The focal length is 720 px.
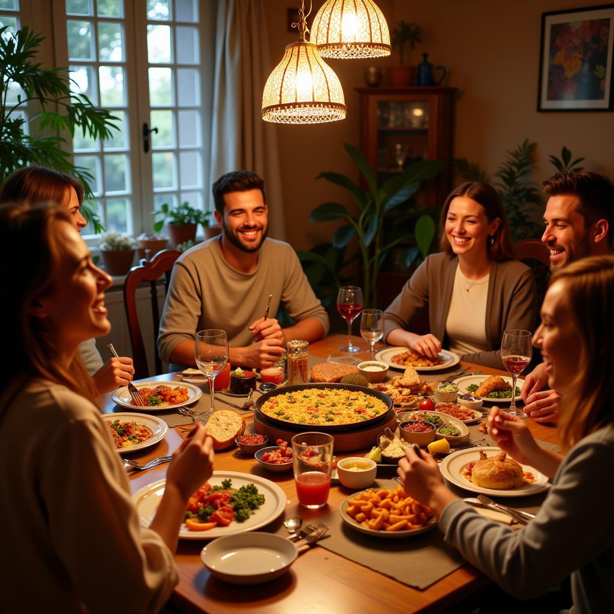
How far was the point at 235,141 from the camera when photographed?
465 cm

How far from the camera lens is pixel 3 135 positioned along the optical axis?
329 centimetres

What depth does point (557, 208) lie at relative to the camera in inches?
101

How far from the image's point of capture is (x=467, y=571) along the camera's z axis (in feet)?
4.38

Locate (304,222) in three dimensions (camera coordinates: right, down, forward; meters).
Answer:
(-0.02, -0.64, 5.43)

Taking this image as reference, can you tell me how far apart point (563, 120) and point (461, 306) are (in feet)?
8.08

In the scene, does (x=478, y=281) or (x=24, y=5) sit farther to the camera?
(x=24, y=5)

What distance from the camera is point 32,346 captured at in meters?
1.16

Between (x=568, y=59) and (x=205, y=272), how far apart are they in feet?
10.4

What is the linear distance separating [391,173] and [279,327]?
3.06 m

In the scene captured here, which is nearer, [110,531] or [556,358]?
[110,531]

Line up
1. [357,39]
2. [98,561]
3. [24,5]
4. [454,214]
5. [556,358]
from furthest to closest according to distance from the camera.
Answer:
[24,5] → [454,214] → [357,39] → [556,358] → [98,561]

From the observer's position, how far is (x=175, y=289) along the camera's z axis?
2.90 meters

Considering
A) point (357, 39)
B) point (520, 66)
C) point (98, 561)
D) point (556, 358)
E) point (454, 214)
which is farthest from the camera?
point (520, 66)

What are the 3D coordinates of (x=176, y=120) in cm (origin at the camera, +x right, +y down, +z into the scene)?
(-86, -122, 471)

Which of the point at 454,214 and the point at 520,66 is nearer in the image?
the point at 454,214

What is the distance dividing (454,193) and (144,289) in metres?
2.19

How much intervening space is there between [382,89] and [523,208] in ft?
4.36

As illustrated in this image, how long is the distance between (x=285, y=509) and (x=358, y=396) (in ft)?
1.83

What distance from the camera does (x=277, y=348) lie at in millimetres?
2441

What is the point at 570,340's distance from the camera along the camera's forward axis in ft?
4.18

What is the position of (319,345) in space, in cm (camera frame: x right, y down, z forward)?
(5, 15, 284)

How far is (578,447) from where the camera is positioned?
1.22m
